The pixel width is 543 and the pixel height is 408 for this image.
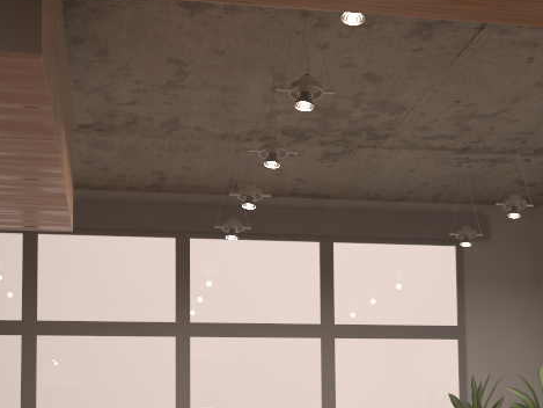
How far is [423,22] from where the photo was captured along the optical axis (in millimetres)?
4468

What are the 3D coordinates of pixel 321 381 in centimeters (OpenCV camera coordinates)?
(35, 124, 709)

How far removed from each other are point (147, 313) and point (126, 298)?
17 cm

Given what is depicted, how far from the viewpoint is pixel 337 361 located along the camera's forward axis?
23.4 ft

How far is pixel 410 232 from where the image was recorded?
7406 millimetres

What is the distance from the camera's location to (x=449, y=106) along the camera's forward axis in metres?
5.49

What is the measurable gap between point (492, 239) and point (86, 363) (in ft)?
10.1

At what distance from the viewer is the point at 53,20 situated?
10.9 feet

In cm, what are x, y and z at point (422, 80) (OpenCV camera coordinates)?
(74, -60, 513)

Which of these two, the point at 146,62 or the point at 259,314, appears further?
the point at 259,314

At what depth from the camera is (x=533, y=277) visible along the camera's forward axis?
7.52 metres

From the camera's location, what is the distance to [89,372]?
6.87m

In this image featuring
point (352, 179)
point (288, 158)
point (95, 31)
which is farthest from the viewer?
point (352, 179)

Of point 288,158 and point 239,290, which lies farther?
point 239,290

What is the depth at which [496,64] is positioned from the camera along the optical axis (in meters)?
4.92

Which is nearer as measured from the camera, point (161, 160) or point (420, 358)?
point (161, 160)

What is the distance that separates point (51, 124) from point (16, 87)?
1.07 ft

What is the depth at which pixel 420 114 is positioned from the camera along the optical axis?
5.61 m

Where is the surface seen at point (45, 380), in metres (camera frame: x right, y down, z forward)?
(-1.51, 1.18, 6.81)

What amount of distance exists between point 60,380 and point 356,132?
103 inches

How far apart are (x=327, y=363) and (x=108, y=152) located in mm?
2124

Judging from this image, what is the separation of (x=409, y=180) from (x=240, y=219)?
122cm

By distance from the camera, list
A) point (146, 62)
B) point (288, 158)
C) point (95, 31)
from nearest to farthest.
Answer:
point (95, 31) → point (146, 62) → point (288, 158)
